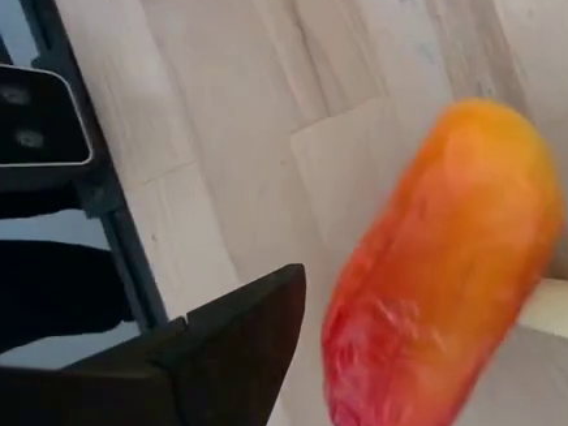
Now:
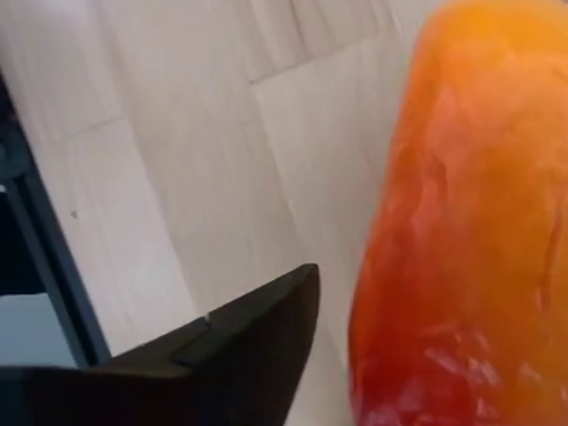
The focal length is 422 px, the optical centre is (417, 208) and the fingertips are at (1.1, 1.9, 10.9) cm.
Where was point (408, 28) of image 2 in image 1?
[398, 91]
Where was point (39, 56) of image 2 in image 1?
[132, 121]
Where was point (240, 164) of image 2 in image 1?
[281, 193]
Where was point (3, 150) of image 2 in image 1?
[102, 191]
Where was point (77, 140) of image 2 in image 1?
[158, 180]
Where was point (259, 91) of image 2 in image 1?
[294, 139]
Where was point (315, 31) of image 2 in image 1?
[334, 96]
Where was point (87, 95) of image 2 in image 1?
[167, 148]
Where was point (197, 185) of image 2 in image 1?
[249, 211]
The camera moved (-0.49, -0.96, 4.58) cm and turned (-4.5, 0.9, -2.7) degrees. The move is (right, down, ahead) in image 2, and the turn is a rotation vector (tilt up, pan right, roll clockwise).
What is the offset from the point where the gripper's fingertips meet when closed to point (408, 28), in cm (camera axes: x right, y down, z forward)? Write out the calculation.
Same point in image 1: (398, 91)
Lens distortion: small, but the shift is too small to rely on once the turn is undone
Depth by eye ≈ 11.2 cm
Right of the camera = (x − centre x) × depth ÷ focal length = (408 − 417) × 11.2 ÷ 422 = -0.2 cm
Down from the camera = (y − centre y) × depth ÷ focal length = (28 − 208) × 11.2 ÷ 422 = -4.8 cm
From the fingertips = (right, down, depth) − fingertips = (-0.2, -4.8, 11.2) − (1.1, 1.9, 10.9) = (-1.3, -6.7, 0.3) cm
Between the fingers? no
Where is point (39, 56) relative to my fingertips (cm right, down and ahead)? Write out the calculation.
Same point in image 1: (132, 121)
Lens distortion: small
Corrected for the turn = (132, 121) rotated by (4.5, -0.9, 2.7) degrees = (121, 71)
Parallax in x = 121 − 39 = 82 px
Pixels from centre = 121 − 417 = -296 px
Depth = (focal length × move right − pixels from centre × move ahead) ÷ parallax = (422 × (-0.49) − (-296) × 4.58) ÷ 82 = (-206.78 − (-1355.68)) ÷ 82 = 1148.9 ÷ 82 = 14.0 cm
Right of the camera ≈ -12.7 cm
Down from the camera ≈ -5.1 cm
From the fingertips = (right, down, depth) − fingertips = (-12.7, -5.1, 14.0) − (1.1, 1.9, 10.9) = (-13.8, -7.0, 3.1) cm
Between the fingers? no
